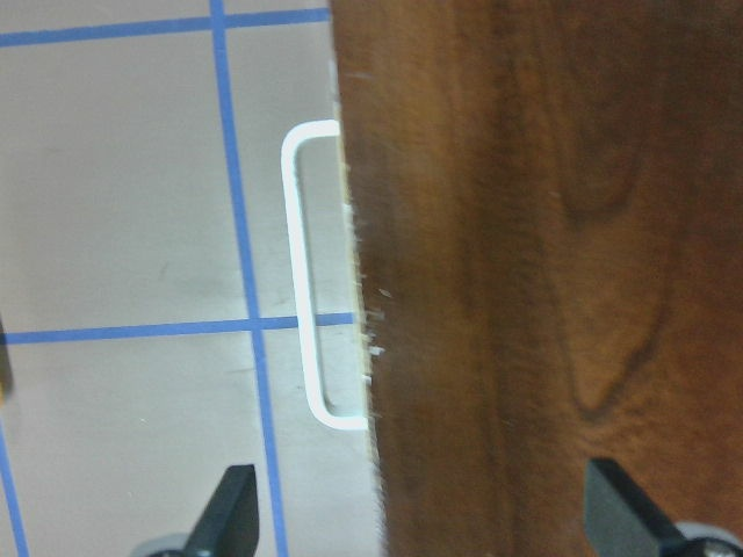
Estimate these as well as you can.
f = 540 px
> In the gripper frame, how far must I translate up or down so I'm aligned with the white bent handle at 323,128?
0.147m up.
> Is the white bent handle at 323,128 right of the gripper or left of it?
Left.
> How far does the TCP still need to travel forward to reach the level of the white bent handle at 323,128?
0.285m.
